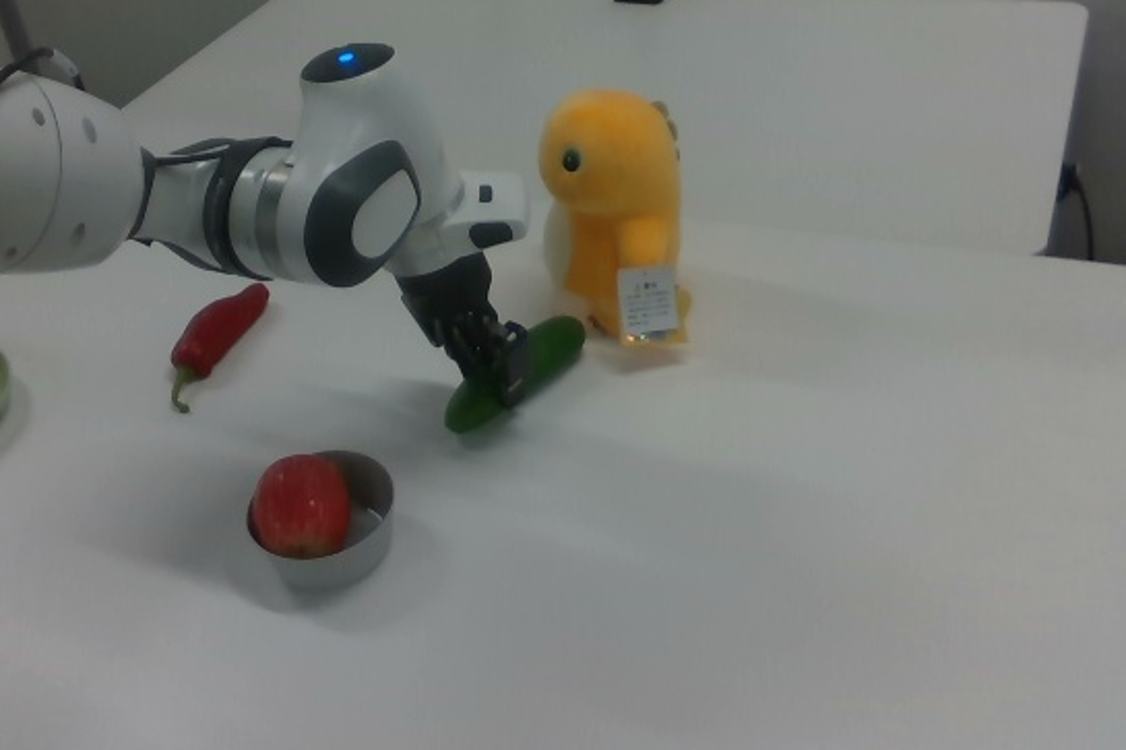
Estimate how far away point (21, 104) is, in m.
0.640
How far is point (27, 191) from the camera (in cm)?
63.4
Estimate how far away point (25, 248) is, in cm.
65.4
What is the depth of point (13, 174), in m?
0.626
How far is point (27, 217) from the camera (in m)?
0.641
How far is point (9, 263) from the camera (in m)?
0.661
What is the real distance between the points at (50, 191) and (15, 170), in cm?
2.3
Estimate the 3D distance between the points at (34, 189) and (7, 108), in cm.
4.2
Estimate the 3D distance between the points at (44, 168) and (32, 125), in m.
0.023
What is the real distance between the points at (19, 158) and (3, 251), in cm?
5.2
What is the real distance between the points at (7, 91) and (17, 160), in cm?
3.8
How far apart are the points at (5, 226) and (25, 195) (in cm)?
1.9
